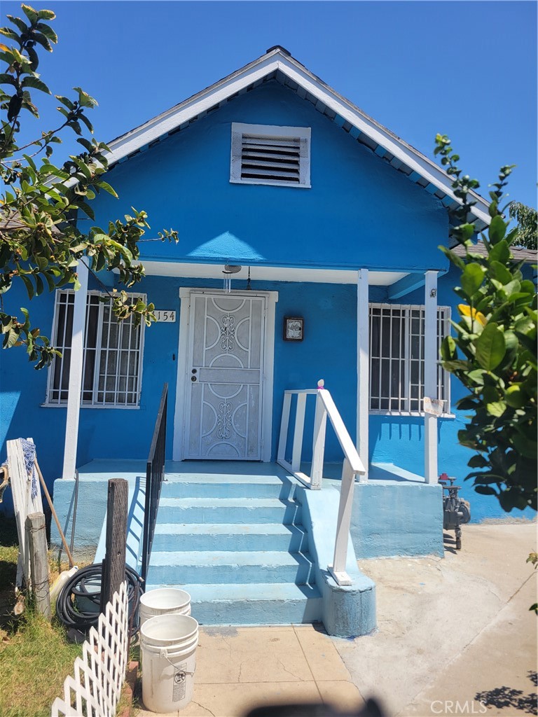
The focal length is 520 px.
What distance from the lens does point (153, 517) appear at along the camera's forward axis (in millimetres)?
4832

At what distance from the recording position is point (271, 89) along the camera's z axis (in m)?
6.25

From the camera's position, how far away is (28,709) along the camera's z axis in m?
3.02

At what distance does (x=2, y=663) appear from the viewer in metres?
3.51

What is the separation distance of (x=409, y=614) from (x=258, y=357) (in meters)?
3.86

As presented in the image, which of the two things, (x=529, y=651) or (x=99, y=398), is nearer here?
(x=529, y=651)

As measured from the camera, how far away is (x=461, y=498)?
7195 mm

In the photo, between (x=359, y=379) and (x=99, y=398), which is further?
(x=99, y=398)

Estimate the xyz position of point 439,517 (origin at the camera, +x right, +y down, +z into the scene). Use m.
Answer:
(1.90, 1.76, 5.82)

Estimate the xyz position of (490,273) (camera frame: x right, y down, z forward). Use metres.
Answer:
(0.66, -0.25, 1.56)

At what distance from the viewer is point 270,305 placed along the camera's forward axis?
7.38 m

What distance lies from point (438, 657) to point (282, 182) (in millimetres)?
4932

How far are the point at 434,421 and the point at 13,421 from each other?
5237 millimetres

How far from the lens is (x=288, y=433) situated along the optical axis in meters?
7.30

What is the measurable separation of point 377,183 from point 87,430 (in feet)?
15.7

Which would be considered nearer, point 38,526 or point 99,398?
point 38,526

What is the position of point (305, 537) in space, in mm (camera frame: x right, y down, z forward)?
(349, 1732, 5070)

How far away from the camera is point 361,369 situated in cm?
595

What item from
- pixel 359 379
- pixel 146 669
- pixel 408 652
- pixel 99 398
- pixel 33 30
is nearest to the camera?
pixel 33 30

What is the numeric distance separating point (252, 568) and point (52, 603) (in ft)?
5.59

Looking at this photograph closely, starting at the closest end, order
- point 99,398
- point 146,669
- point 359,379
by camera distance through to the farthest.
point 146,669 → point 359,379 → point 99,398

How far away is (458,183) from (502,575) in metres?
5.22

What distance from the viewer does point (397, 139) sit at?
5867 millimetres
